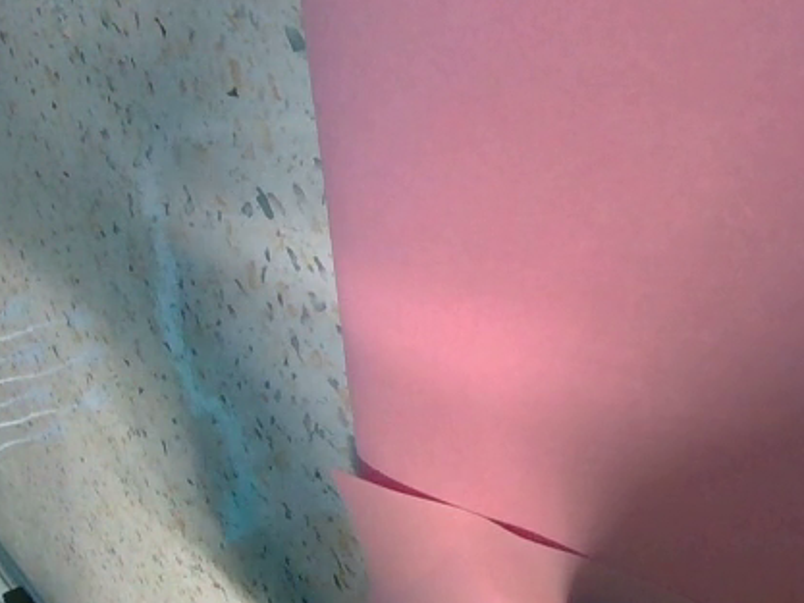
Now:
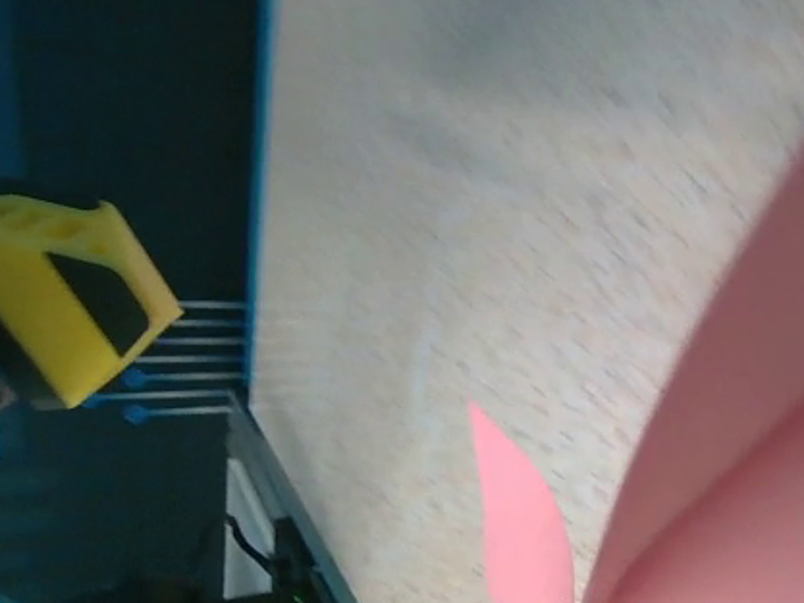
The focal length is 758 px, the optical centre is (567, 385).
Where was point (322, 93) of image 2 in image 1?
out of view
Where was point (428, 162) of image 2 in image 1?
out of view
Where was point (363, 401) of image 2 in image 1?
[10, 428]
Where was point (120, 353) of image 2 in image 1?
moved
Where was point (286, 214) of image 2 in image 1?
out of view
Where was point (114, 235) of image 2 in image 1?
out of view
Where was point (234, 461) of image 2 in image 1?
out of view
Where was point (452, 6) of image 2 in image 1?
out of view
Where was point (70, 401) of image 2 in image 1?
moved
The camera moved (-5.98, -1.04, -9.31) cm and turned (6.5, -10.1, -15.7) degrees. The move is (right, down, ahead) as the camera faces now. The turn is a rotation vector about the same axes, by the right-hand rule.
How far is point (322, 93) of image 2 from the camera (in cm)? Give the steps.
Match in image 1: out of view, so can't triangulate
Estimated depth ≈ 49.3 cm
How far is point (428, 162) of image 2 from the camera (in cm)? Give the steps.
Match in image 1: out of view, so can't triangulate
Estimated depth ≈ 36.4 cm
